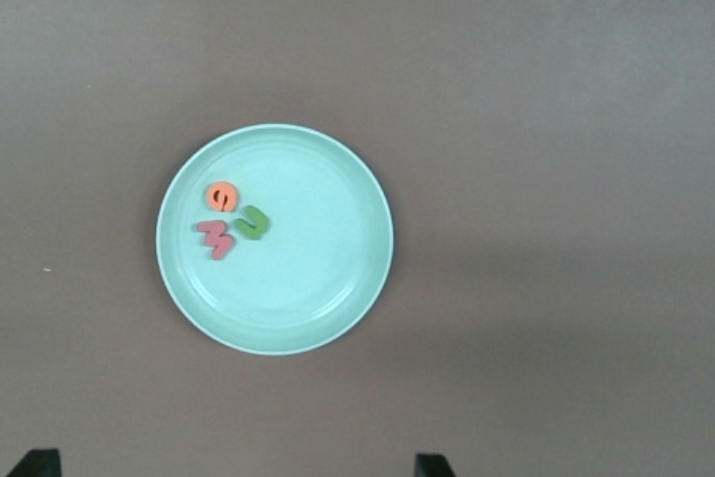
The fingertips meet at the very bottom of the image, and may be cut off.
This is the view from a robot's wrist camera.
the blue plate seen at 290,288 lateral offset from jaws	2.1cm to the right
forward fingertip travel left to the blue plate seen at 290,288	37.0cm
